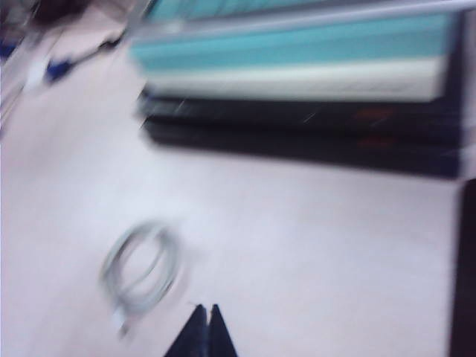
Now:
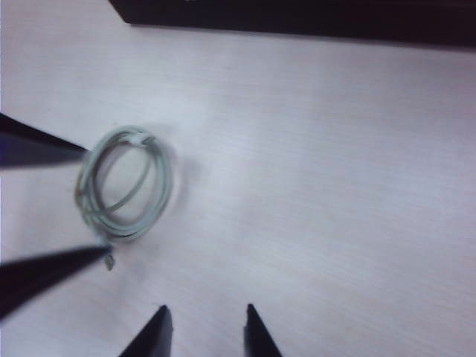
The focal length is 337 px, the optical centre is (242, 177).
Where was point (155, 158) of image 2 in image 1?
[167, 244]
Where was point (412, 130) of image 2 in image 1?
[355, 230]
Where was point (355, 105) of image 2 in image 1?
[316, 209]
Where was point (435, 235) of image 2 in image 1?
[373, 310]
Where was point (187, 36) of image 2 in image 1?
[198, 155]
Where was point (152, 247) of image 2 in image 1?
[159, 318]
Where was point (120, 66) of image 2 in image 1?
[148, 174]
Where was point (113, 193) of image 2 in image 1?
[132, 272]
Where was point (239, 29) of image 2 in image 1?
[235, 152]
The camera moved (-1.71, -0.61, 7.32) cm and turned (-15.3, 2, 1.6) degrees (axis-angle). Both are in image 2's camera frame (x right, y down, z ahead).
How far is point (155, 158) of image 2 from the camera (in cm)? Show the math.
Same point in image 1: (167, 244)
Lens distortion: small
Without the rotation = (167, 244) rotated by (15.3, -2, -1.6) degrees = (157, 155)
Shift in y = 155 - 158 = -3 px, too small to triangulate
Depth ~ 24.0 cm
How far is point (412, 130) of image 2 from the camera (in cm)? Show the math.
Same point in image 1: (355, 230)
Lens distortion: small
Without the rotation = (355, 230) rotated by (15.3, -2, -1.6) degrees = (342, 136)
Shift in x = 342 - 412 = -70 px
Pixels from centre = 342 - 242 = 100 px
Depth = (focal length * move right - pixels from centre * move ahead) / shift = (337 * (-1.71) - 100 * 7.32) / (-70) = (-576.27 - 732) / (-70) = -1308.27 / (-70) = 18.7 cm
